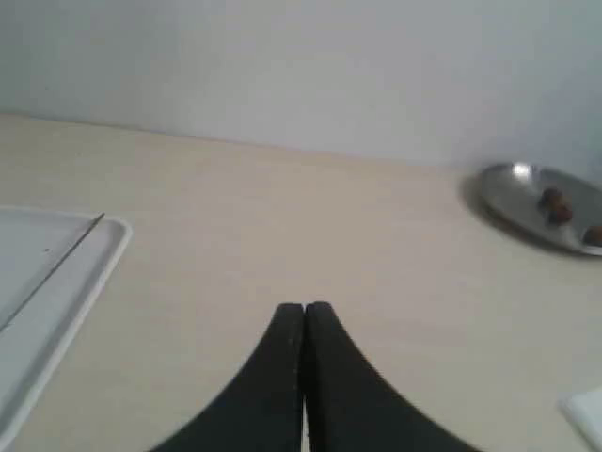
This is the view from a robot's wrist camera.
How far forward of the tool tip is the thin metal skewer, along the tool axis? Roughly is fine. Answer in a sentence. Measured along the approach axis, the fingertips are short of the thin metal skewer by 0.22 m.
Measured only along the gripper's pointing direction, how far away from the fingertips is the white tray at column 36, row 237? Roughly is fine. Answer in a sentence. Along where the gripper points, the separation between its tips and the white tray is 0.30 m.
Need to know: does aligning with the thin metal skewer require a leftward move of the jaws? Answer yes or no. yes
Tell me the sideways distance I'd have to cover to line up with the white tray. Roughly is fine. Answer in a sentence. For the fingers to line up with the white tray, the hand should shift 0.24 m left.
